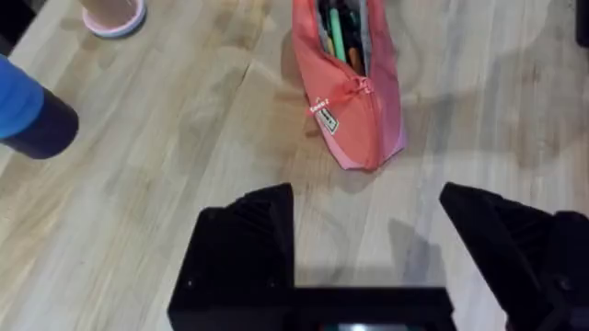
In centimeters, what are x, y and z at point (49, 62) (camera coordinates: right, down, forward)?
(-31.9, -14.1, 44.0)

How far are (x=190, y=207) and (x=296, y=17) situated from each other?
0.756 ft

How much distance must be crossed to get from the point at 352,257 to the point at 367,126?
0.431ft

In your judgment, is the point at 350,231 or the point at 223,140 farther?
the point at 223,140

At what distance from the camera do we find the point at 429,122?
38.2 cm

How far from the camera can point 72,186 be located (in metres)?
0.38

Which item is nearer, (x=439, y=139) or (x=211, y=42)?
(x=439, y=139)

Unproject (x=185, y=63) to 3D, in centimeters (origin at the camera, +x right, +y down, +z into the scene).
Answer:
(-13.6, -13.4, 42.8)

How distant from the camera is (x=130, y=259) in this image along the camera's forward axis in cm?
34.6

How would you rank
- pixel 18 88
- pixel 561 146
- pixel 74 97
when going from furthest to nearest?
1. pixel 74 97
2. pixel 561 146
3. pixel 18 88

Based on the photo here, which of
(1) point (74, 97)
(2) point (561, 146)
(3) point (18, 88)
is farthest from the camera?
(1) point (74, 97)

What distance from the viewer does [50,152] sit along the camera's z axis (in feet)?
1.26

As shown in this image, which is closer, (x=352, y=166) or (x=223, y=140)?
(x=352, y=166)

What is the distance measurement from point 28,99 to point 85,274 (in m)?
0.18

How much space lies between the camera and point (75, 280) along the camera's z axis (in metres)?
0.34

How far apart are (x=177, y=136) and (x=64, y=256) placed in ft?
0.56

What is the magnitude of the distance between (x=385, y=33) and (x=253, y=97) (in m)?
0.16

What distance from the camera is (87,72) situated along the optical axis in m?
0.43

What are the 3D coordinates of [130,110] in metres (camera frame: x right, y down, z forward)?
(-0.197, -0.071, 0.408)

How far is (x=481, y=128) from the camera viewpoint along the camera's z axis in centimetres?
37.7

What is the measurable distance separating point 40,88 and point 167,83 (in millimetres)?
130

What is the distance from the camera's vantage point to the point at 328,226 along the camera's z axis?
1.138 feet

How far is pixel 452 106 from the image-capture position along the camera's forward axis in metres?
0.39
